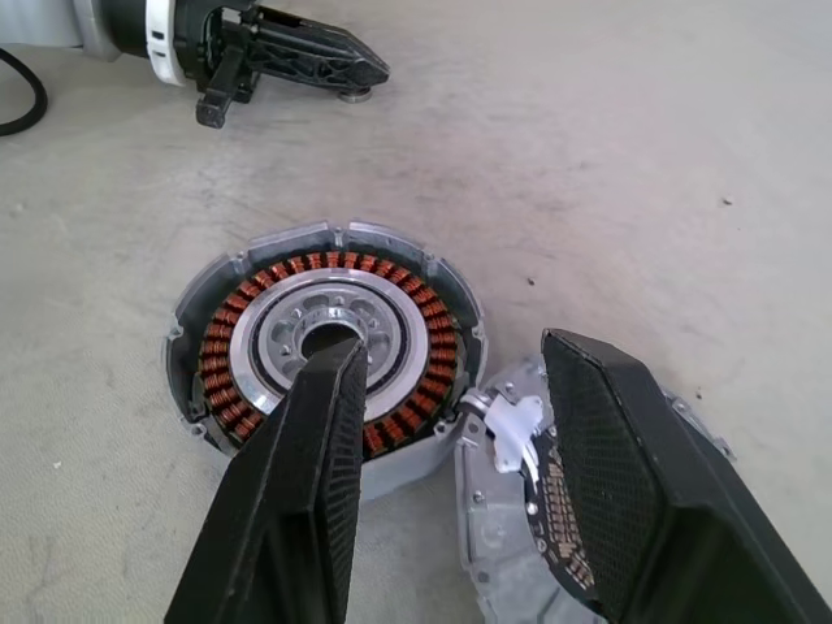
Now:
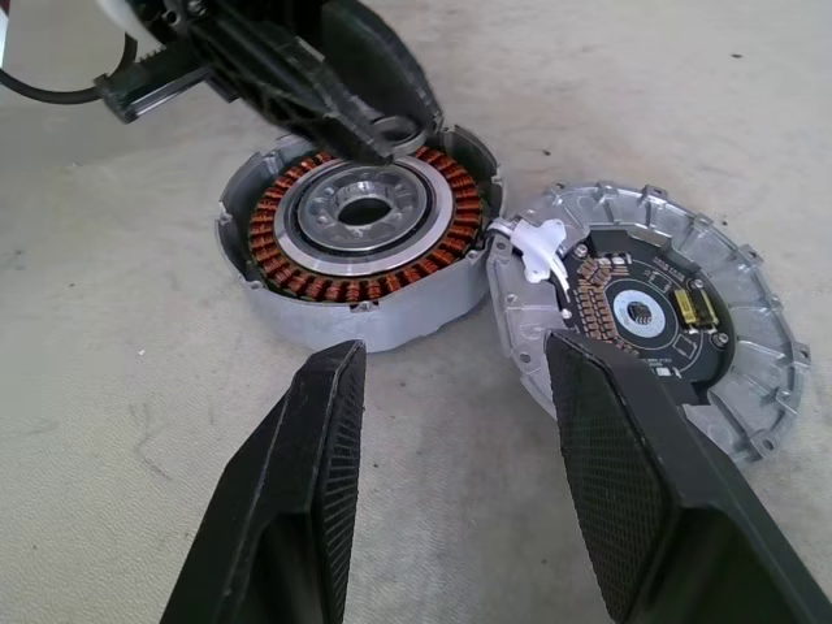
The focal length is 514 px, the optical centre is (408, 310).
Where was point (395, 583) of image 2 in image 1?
out of view
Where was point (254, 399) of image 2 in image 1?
[177, 547]
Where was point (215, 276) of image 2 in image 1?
[157, 377]
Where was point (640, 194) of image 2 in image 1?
hidden
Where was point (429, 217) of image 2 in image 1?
[401, 366]
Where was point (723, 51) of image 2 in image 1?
[715, 194]
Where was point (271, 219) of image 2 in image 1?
[228, 335]
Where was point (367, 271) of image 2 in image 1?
hidden
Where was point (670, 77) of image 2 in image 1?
[661, 213]
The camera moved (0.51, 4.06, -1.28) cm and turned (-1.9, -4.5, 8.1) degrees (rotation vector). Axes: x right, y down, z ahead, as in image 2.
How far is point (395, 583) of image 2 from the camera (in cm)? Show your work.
Match in image 1: out of view, so can't triangulate
Estimated depth ~ 12.7 cm
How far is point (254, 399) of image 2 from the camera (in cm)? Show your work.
Match in image 1: (177, 547)
Lens distortion: small
Corrected for the turn = (177, 547) rotated by (1.9, 4.5, -8.1) degrees = (259, 546)
Parallax in y = 546 - 399 = 147 px
Pixels from centre = 546 - 310 = 236 px
Depth = (focal length * move down - pixels from centre * move ahead) / parallax = (514 * 4.06 - 236 * (-1.28)) / 147 = (2086.84 - (-302.08)) / 147 = 2388.92 / 147 = 16.3 cm
